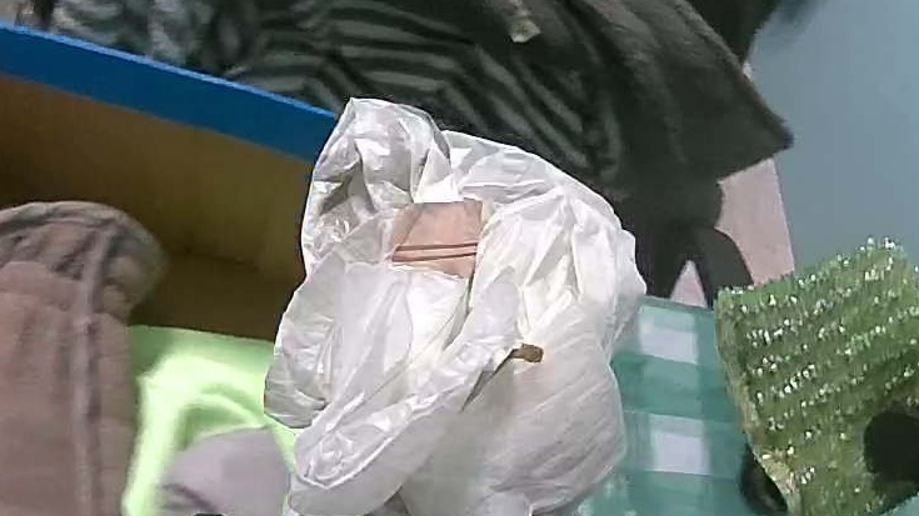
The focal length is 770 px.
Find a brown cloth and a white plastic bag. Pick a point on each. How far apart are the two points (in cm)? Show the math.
Brown cloth: pixel (1, 461), depth ≈ 22.5 cm
White plastic bag: pixel (446, 399), depth ≈ 10.3 cm
Difference in the image plane ≈ 13.2 cm
Depth difference = 22.5 − 10.3 = 12.2 cm
Straight-line distance = √(difference in the image plane² + depth difference²) = √(13.2² + 12.2²) = 18.0 cm
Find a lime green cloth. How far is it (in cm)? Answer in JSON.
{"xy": [196, 381], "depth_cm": 30.2}
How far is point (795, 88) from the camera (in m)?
0.913
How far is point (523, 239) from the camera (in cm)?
12.1
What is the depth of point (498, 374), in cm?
11.1
